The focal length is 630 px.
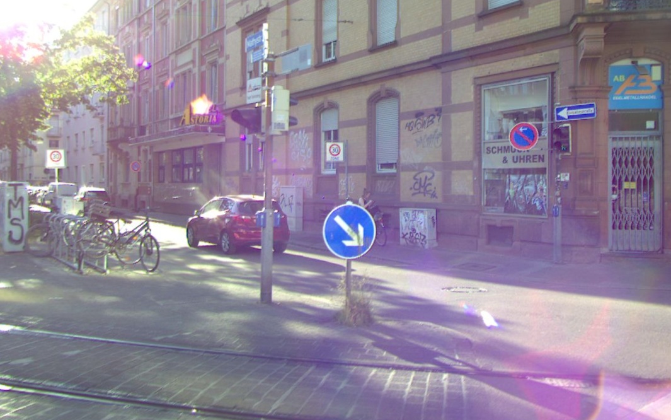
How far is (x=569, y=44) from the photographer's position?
44.1 feet

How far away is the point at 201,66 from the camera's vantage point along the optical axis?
3060cm

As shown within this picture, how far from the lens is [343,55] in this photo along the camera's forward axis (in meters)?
20.5

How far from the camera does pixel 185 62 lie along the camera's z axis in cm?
3187

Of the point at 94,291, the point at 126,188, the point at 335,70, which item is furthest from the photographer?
the point at 126,188

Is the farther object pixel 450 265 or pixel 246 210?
pixel 246 210

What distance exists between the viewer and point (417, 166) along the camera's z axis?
1765cm

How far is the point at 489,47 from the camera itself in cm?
1507

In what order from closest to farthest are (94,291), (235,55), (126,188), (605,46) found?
(94,291), (605,46), (235,55), (126,188)

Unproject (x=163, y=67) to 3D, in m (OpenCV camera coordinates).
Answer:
(-9.87, -7.85, 35.07)

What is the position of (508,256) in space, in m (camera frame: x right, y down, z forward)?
(3.88, 1.00, 14.35)

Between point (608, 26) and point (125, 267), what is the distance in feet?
36.2

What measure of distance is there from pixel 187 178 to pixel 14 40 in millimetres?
10503

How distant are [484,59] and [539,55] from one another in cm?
156

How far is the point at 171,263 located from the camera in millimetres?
13305

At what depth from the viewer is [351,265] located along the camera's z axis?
43.7 ft

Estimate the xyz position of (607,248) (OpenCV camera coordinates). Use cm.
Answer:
(591, 79, 1399)

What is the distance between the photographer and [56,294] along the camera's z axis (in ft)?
29.4

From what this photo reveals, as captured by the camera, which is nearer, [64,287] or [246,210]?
[64,287]

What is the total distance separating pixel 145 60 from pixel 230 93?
46.8ft

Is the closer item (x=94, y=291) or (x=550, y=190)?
(x=94, y=291)

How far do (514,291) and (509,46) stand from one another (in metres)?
6.94

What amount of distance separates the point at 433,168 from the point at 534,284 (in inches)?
266
